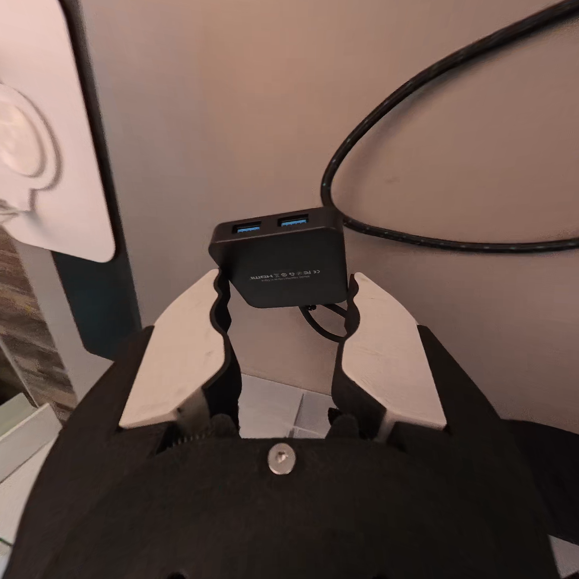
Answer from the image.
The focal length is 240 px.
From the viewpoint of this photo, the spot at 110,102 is 20 centimetres away.
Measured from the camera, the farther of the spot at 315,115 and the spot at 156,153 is the spot at 156,153.
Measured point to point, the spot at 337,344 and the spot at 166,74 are 26 centimetres apart.
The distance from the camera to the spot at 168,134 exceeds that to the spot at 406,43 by 6 centimetres.
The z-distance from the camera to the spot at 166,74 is 18 centimetres.
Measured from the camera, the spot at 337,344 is 24 centimetres away.
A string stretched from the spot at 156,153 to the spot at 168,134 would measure 2 centimetres.
